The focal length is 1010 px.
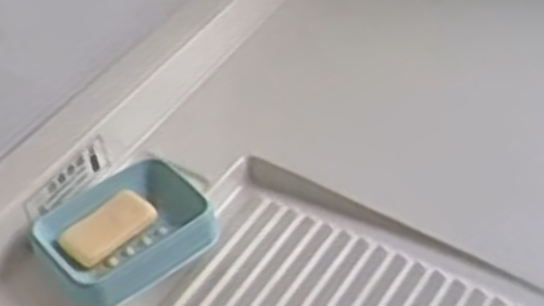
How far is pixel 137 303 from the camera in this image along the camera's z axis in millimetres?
761

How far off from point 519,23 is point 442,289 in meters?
0.48

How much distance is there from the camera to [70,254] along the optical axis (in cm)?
76.7

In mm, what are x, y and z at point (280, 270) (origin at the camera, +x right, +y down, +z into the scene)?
(7, 95, 815)

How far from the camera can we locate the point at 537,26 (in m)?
1.14

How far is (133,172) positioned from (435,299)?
0.26 metres

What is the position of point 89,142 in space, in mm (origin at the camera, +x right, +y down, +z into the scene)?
(-147, -8, 830)

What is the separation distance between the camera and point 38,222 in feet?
2.55

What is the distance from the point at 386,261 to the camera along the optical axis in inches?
31.02

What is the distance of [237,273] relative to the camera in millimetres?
812

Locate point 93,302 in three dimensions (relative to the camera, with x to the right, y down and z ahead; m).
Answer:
(-0.129, 0.108, 0.741)

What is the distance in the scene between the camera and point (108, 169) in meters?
0.82

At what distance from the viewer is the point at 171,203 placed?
79.0 cm

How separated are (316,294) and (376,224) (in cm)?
7.4

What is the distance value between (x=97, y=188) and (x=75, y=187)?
0.069ft

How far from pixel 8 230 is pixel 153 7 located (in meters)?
0.71

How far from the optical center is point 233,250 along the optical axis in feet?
2.73
